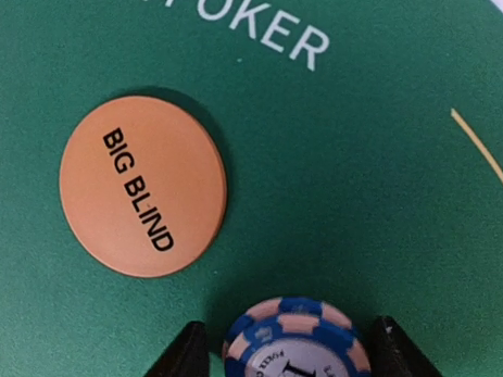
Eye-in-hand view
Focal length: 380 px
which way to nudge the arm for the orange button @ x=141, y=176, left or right Measured against the claw, the orange button @ x=141, y=176 lies left.
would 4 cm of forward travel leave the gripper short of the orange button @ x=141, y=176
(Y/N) N.
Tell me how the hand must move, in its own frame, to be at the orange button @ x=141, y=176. In the end effector's own frame, reaching the orange button @ x=141, y=176 takes a move of 0.039 m left, 0.040 m up and 0.020 m forward.
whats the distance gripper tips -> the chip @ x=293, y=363 The Euclidean distance from the gripper fingertips to the chip @ x=293, y=363 is 0.008 m.
